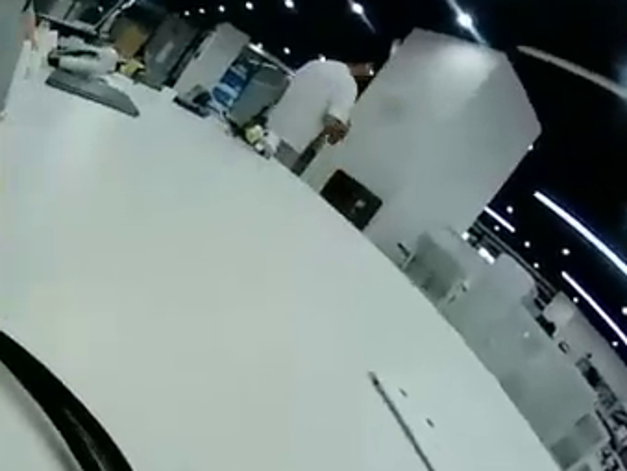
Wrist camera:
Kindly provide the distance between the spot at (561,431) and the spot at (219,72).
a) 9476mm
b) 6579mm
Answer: b) 6579mm
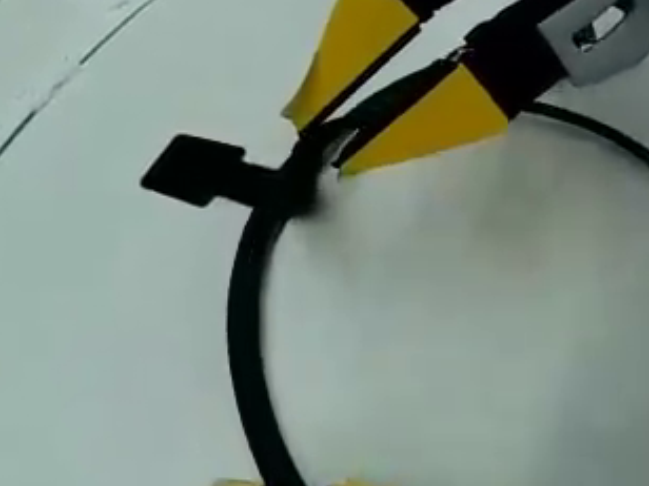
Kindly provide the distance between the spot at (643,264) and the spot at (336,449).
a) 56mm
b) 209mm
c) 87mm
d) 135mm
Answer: d) 135mm
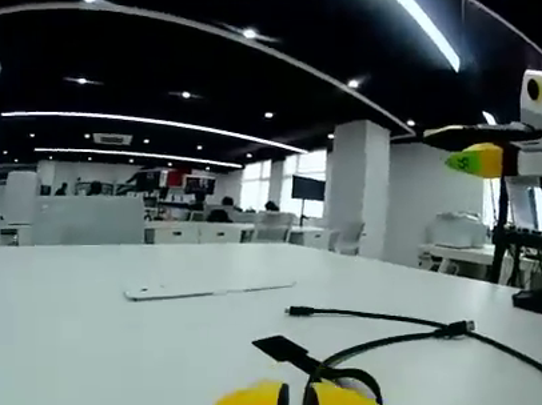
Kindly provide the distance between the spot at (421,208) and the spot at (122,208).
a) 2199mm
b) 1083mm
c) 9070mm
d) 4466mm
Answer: d) 4466mm
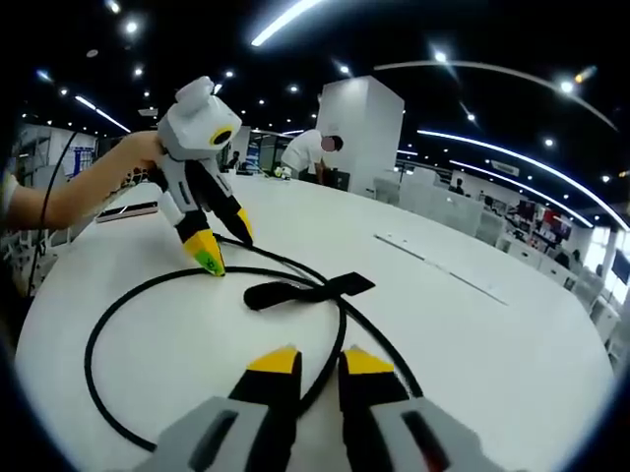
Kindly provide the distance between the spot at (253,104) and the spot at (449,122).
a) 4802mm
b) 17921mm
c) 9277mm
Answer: a) 4802mm
